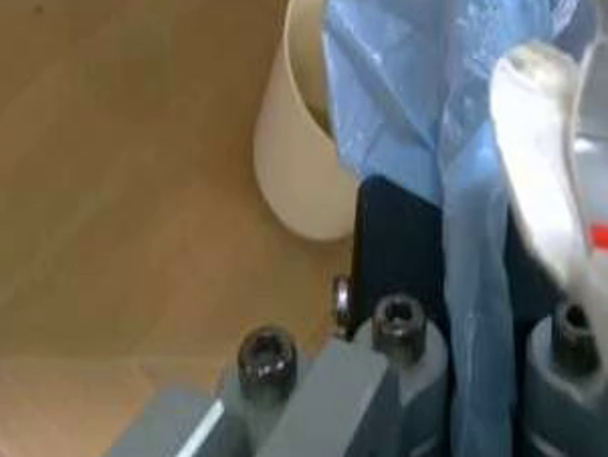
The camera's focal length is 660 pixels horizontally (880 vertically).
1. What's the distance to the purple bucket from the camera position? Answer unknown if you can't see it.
unknown
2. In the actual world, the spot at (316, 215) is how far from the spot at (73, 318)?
~11.9 in
